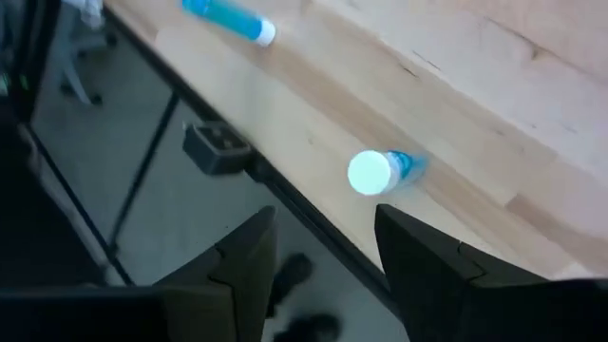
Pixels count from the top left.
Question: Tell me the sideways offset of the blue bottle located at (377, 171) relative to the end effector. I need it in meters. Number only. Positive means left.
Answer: -0.026

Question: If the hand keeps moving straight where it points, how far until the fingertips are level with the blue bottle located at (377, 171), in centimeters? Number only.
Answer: 4.6

